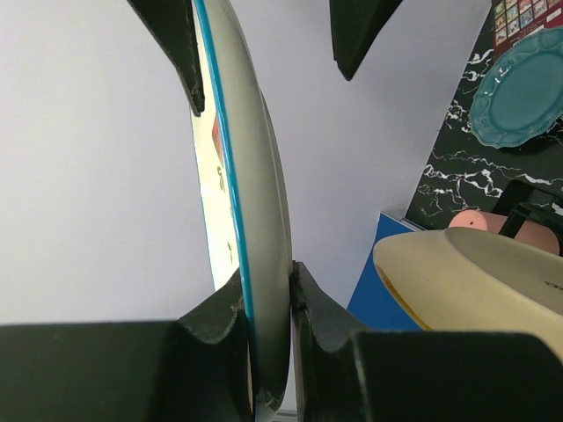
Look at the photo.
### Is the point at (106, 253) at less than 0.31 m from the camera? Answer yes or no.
No.

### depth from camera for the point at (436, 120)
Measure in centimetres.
79.0 cm.

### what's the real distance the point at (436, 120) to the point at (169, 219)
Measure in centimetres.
64.2 cm.

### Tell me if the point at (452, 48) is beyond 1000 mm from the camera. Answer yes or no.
No.

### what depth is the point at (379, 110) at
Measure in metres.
0.755 m.

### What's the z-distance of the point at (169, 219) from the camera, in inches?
28.4 in.

